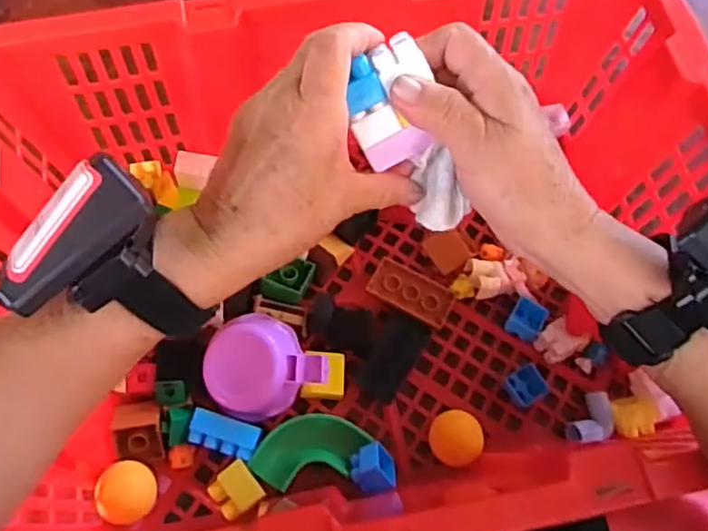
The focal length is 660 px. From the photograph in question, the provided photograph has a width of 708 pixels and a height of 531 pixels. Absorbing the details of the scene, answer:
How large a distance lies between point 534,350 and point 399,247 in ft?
0.422

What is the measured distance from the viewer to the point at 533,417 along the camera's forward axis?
485 mm

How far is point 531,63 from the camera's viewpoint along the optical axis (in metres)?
0.523

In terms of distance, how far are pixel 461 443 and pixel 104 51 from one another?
35.6cm

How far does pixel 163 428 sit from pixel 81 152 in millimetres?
219

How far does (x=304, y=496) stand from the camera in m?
0.450

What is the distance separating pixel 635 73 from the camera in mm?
462

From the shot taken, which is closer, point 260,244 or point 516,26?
point 260,244

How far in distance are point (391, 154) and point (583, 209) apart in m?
0.096

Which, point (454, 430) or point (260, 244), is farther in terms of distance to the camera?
point (454, 430)

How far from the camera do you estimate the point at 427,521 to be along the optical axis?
0.314m

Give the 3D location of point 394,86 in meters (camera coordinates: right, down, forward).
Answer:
(0.019, -0.085, 0.310)

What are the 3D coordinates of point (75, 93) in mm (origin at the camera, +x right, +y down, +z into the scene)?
(-197, -122, 455)

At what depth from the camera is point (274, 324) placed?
1.557ft

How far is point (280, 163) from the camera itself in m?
0.299

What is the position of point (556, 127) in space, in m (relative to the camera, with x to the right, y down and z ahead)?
(0.174, -0.121, 0.571)

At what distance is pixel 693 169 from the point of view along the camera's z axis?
0.436m

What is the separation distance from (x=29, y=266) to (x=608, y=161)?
42.5cm

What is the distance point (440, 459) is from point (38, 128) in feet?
1.217

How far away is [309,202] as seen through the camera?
0.308m
